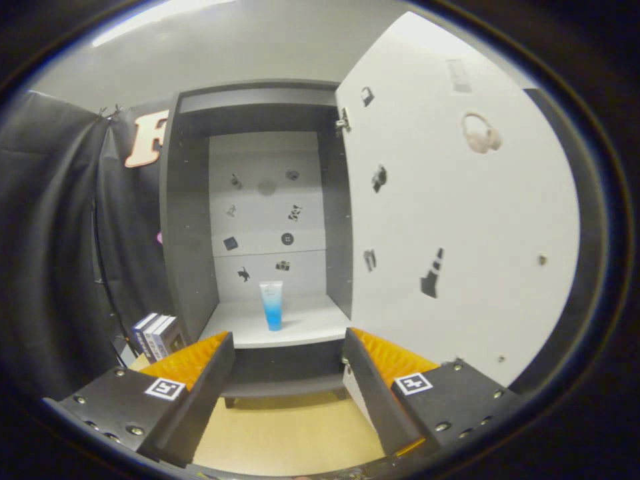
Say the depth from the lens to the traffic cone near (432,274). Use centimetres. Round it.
21

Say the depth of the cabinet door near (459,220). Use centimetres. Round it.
17

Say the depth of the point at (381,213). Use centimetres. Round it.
30

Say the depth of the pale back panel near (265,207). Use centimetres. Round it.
62

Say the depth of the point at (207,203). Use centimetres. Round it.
56

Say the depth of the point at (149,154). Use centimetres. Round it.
60

